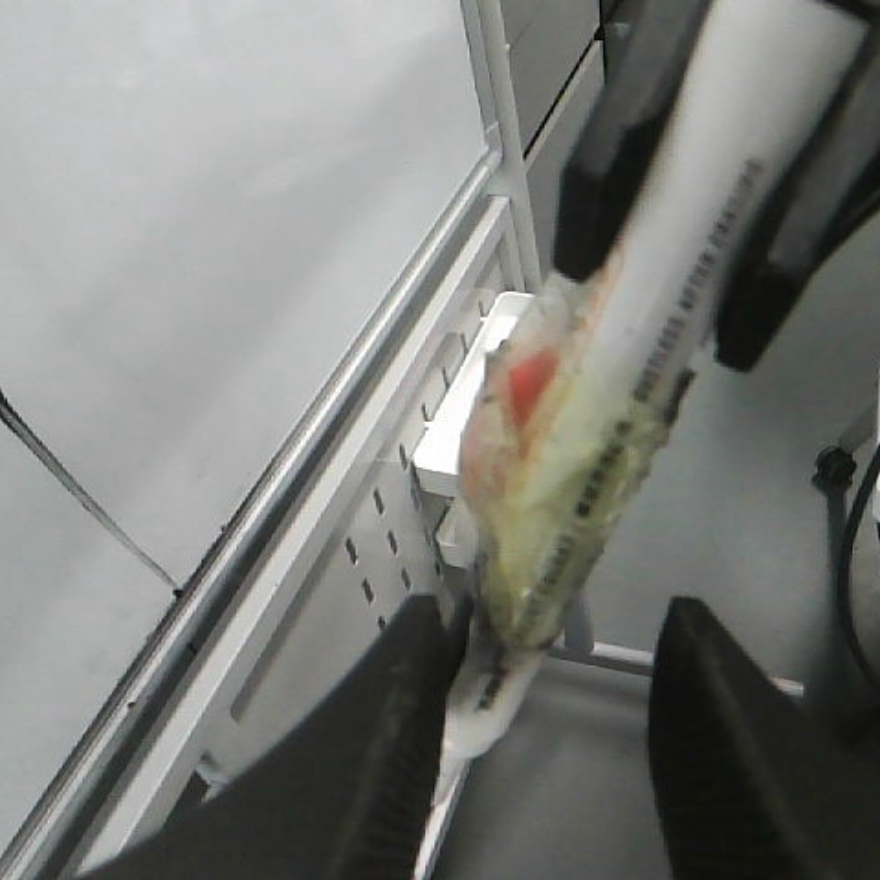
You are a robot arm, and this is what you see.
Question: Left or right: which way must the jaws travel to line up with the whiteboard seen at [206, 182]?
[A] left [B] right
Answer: A

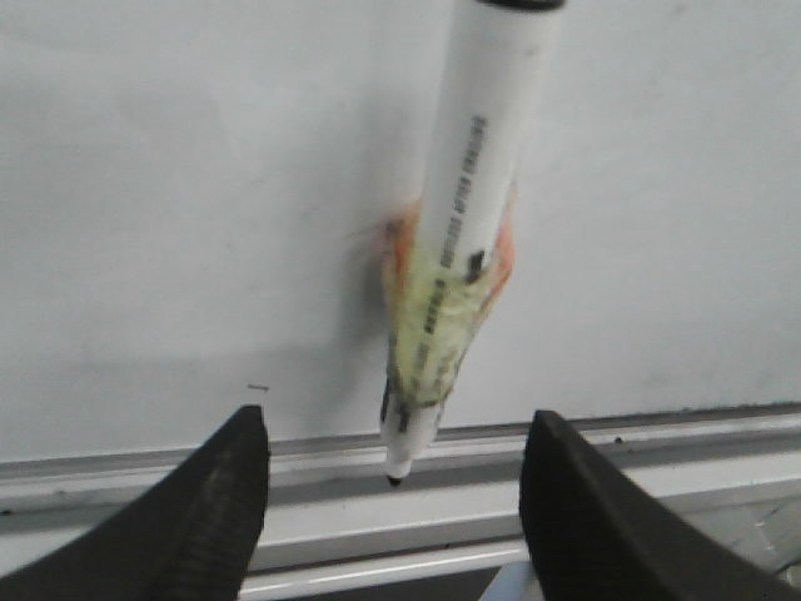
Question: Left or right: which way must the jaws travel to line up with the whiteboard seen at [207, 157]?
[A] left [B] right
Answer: A

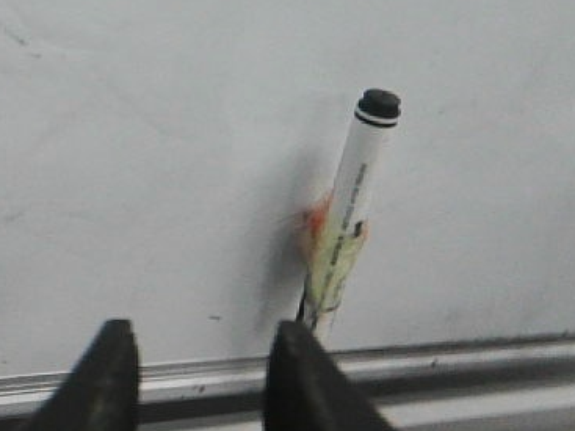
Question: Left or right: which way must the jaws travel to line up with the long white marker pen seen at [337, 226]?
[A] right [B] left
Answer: A

